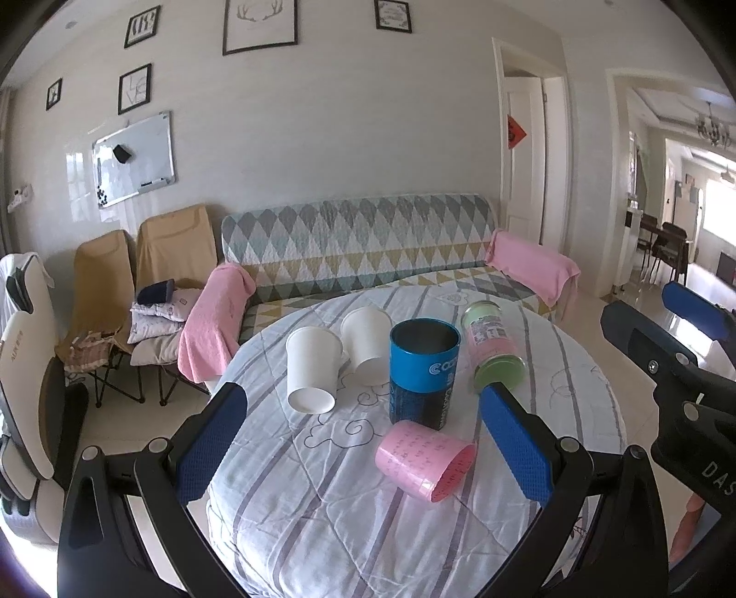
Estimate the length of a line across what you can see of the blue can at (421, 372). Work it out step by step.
Actual span ≈ 6.0 cm
Opposite edges: (389, 367), (454, 377)
Apparent span = sqrt((454 - 389)^2 + (377 - 367)^2) = 66 px
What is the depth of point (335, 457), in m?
0.250
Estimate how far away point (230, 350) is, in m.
0.840
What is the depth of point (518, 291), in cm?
126.0
